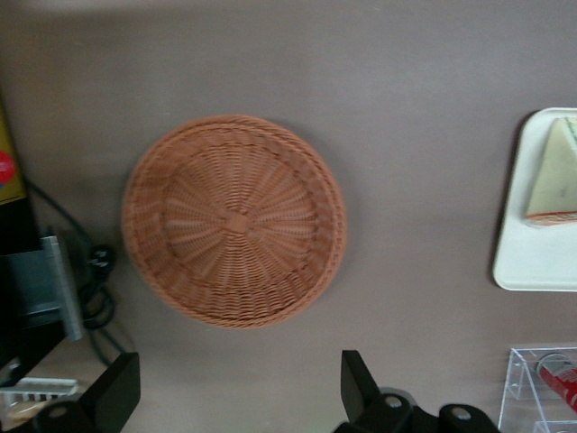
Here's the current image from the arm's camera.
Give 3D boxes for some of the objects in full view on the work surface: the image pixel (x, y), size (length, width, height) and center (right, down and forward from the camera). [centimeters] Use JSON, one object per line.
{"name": "round wicker basket", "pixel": [233, 221], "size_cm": [28.6, 28.1, 5.3], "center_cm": [-6.9, 1.0, 48.8]}

